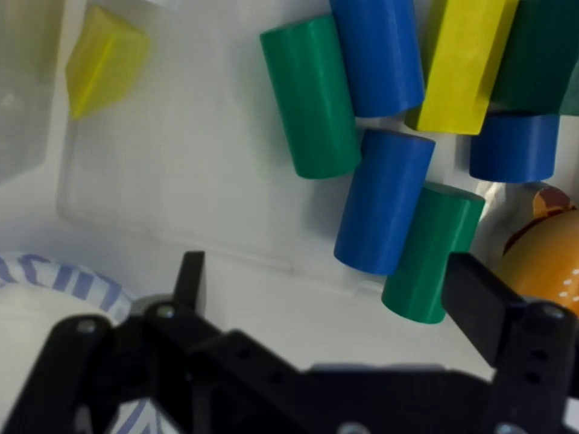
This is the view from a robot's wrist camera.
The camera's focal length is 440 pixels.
The blue cylinder @ [391, 172] is approximately 1 inch in width.
The blue cylinder @ [391, 172] sits 7 inches from the camera.
